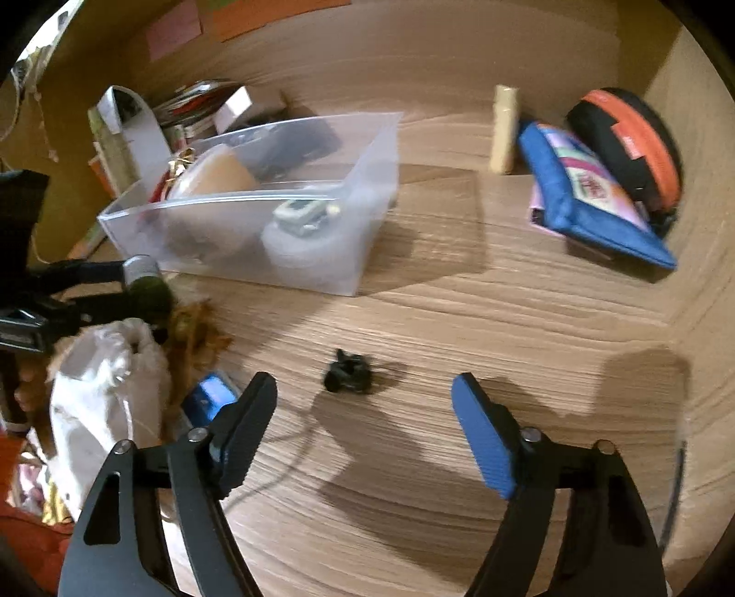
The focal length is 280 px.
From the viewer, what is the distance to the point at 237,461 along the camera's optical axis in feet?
0.221

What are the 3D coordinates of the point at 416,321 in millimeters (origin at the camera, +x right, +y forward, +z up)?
(30, 156, -8)

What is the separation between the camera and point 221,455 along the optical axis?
0.202 feet

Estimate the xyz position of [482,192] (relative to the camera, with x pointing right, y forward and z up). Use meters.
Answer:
(0.114, 0.240, 0.109)

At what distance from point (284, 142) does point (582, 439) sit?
1.104 feet

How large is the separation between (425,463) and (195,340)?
5.74 inches

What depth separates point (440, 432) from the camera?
0.378 ft

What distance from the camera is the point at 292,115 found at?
0.325m

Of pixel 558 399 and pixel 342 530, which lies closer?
pixel 342 530

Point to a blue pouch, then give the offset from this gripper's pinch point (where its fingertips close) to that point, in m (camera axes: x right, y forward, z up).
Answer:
(593, 193), offset (0.151, 0.002, 0.111)

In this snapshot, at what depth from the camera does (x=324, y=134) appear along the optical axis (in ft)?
0.767

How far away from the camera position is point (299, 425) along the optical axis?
124 mm

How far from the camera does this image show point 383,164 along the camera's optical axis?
0.179 meters

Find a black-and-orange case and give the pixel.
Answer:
(630, 138)

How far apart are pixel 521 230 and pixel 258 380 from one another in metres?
0.213

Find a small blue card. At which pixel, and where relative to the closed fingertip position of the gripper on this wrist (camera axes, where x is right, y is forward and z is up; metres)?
[209, 397], offset (-0.082, 0.000, -0.012)

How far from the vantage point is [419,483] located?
0.101 metres

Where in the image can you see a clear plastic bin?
(368, 152)

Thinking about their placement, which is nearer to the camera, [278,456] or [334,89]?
[278,456]

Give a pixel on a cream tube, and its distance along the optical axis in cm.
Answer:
(504, 129), 21.9 cm

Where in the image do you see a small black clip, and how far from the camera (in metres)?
(347, 372), 0.126 metres

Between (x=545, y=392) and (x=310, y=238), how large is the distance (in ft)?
0.474

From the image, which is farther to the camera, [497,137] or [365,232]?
[497,137]
